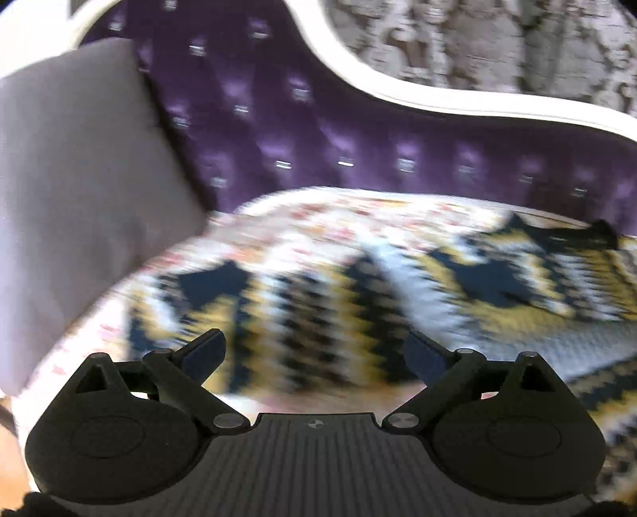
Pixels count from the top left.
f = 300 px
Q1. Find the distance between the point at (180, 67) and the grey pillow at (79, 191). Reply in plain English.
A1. 24.4cm

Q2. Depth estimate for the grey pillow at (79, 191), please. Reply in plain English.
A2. Looks like 21.7cm.

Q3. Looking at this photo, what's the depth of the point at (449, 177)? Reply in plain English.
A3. It's roughly 36.4cm from the lens.

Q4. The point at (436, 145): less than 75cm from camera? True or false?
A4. true

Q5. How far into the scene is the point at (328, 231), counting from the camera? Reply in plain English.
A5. The camera is 31.5cm from the point at (328, 231).

